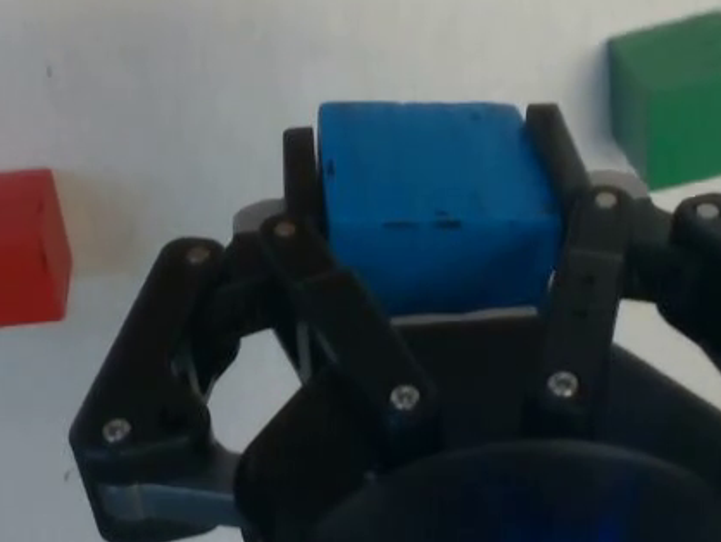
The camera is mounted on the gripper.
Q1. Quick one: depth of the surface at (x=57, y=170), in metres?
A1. The surface at (x=57, y=170) sits about 0.465 metres away.

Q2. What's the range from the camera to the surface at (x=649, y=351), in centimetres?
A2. The camera is 58.1 centimetres from the surface at (x=649, y=351).

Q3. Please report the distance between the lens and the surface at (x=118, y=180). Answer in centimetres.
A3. 47.2 centimetres.

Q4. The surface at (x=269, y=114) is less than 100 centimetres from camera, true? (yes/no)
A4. Yes.

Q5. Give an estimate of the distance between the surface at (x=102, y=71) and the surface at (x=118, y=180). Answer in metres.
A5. Roughly 0.053 metres.

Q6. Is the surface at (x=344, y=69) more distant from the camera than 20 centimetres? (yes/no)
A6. Yes.

